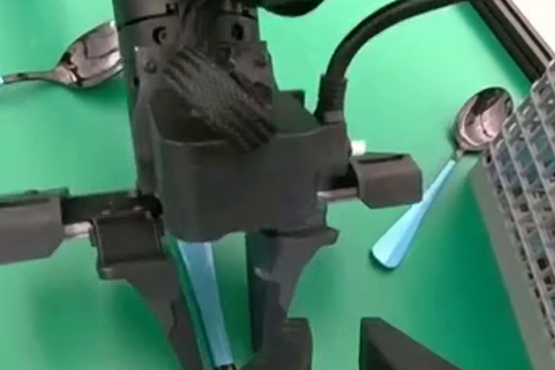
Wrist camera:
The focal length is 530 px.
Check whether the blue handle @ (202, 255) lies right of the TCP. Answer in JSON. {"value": false}
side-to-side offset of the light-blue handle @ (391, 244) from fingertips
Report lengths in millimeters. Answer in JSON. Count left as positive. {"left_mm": -51}
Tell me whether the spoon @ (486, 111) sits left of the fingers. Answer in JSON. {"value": false}
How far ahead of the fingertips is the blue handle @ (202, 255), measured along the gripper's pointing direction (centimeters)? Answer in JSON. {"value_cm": 16.3}
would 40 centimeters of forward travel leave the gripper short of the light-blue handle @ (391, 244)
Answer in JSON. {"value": false}
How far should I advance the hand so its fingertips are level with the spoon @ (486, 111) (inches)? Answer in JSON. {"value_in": 10.6}
